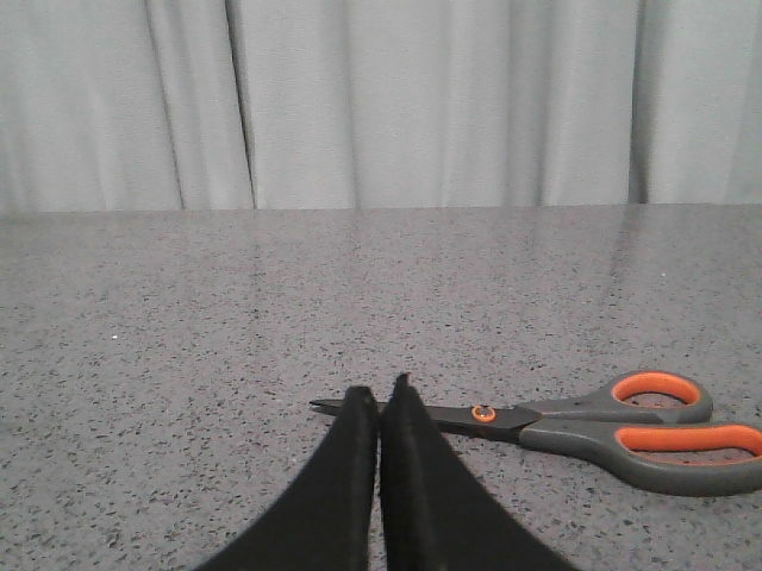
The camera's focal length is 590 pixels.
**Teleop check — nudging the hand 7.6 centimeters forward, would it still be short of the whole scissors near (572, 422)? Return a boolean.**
true

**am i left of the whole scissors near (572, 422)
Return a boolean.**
true

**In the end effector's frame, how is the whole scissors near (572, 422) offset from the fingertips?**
8.5 centimeters right, 8.4 centimeters down, 11.8 centimeters forward

